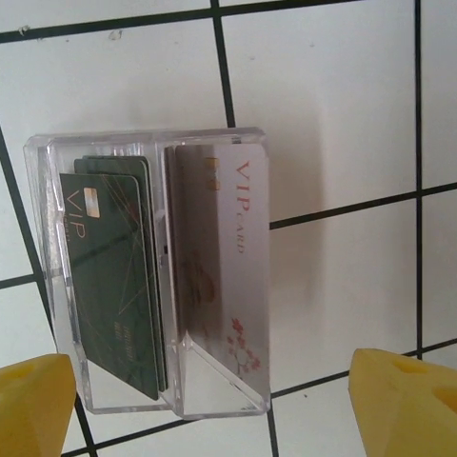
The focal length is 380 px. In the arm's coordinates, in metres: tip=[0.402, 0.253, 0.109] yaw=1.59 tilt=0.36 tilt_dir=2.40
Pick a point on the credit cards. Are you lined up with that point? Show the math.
Credit cards: at (115, 287)
Going straight down, the gripper lands at: (179, 306)
Gap right in the image ≈ -0.021 m
Gap up in the image ≈ 0.003 m
Image right, in the arm's axes = (cos(yaw), sin(yaw)) = (cos(1.59), sin(1.59)) = (-0.019, 1.000)
Image up, in the arm's axes = (-sin(yaw), cos(yaw)) = (-1.000, -0.019)
Move = gap right · image right + gap up · image up = -0.021 · (-0.019, 1.000) + 0.003 · (-1.000, -0.019) = (-0.003, -0.021) m
Goal = tip + move = (0.402, 0.253) + (-0.003, -0.021) = (0.399, 0.232) m
Length of the move = √((-0.003)² + (-0.021)²) = 0.021 m
Lined up (within 0.02 m)? 0.021 ≥ 0.02, so no
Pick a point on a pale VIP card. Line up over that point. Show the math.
Pale VIP card: at (217, 248)
Going straight down, the gripper lands at: (179, 306)
Gap right in the image ≈ 0.016 m
Gap up in the image ≈ 0.019 m
Image right, in the arm's axes = (cos(yaw), sin(yaw)) = (cos(1.59), sin(1.59)) = (-0.019, 1.000)
Image up, in the arm's axes = (-sin(yaw), cos(yaw)) = (-1.000, -0.019)
Move = gap right · image right + gap up · image up = 0.016 · (-0.019, 1.000) + 0.019 · (-1.000, -0.019) = (-0.019, 0.016) m
Goal = tip + move = (0.402, 0.253) + (-0.019, 0.016) = (0.383, 0.269) m
Length of the move = √((-0.019)² + 0.016²) = 0.025 m
Lined up already (within 0.02 m)? 0.025 ≥ 0.02, so no
